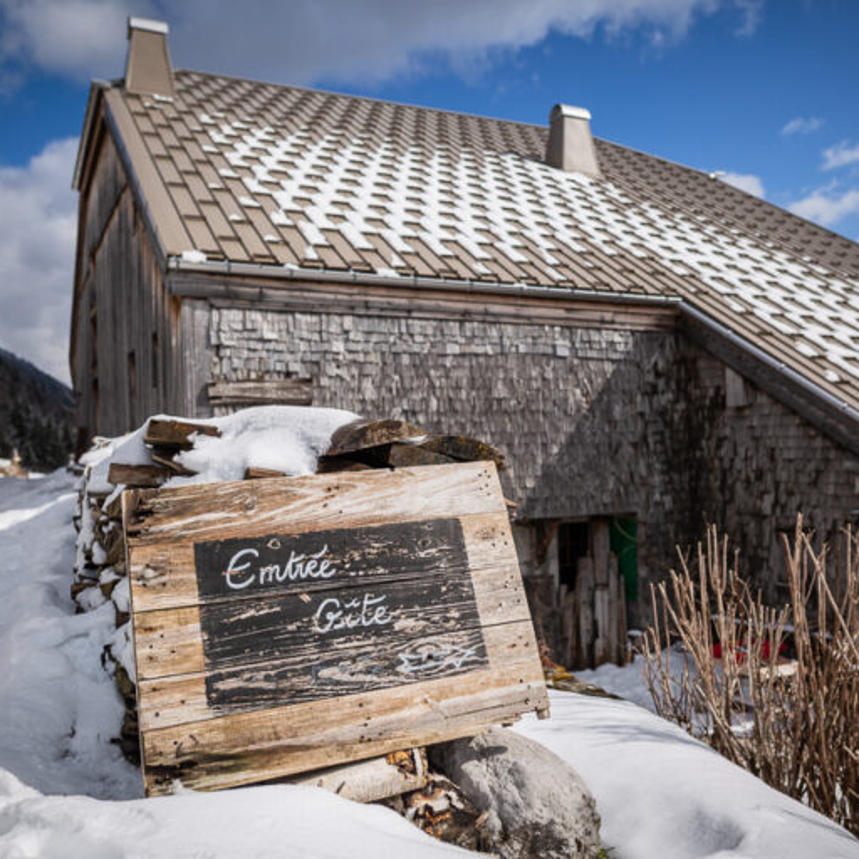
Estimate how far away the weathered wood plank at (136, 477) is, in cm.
345.3
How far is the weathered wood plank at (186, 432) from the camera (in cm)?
338.5
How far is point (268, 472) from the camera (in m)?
2.898
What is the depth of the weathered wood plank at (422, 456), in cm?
312.1
